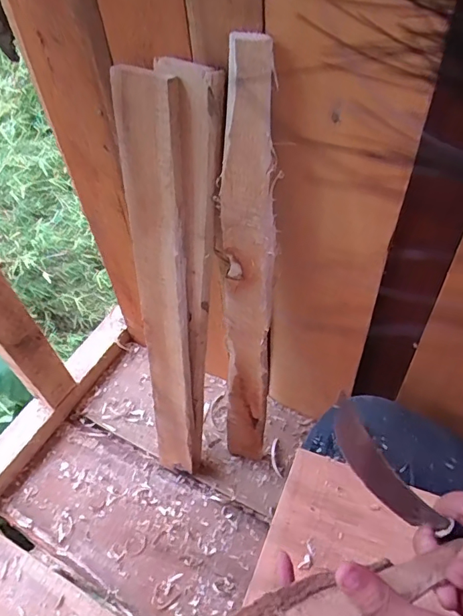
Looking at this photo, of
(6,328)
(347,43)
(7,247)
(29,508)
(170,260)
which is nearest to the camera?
(347,43)

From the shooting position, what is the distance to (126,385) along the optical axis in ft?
2.520

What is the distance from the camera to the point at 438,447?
0.468 m

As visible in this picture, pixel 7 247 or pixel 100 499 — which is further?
pixel 7 247

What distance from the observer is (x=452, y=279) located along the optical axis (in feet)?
1.347

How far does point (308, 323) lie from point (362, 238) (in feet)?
0.523

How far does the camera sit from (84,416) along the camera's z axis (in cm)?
73.3

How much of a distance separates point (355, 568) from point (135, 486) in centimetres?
45.9

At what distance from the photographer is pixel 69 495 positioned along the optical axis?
0.659m

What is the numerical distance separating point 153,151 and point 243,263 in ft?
0.422

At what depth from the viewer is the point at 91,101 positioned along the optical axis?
0.455 m

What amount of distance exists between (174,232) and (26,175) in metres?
2.492

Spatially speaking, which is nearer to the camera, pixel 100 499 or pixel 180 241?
pixel 180 241

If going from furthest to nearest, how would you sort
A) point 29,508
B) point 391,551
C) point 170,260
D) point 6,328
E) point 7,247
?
point 7,247
point 29,508
point 6,328
point 170,260
point 391,551

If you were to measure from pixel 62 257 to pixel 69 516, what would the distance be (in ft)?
7.792

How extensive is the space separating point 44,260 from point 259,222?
8.263 ft

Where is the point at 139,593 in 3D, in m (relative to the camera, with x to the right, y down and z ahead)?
(-0.112, 0.350, 0.580)

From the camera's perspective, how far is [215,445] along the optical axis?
27.16 inches

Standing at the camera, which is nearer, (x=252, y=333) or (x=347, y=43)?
(x=347, y=43)

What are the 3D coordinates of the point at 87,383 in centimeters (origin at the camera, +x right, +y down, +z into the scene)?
(-22.7, 11.9, 75.0)

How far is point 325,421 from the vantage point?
507 mm

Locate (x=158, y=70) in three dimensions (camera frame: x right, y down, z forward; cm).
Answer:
(-5.8, -18.8, 37.6)

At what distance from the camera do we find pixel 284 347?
0.618 m
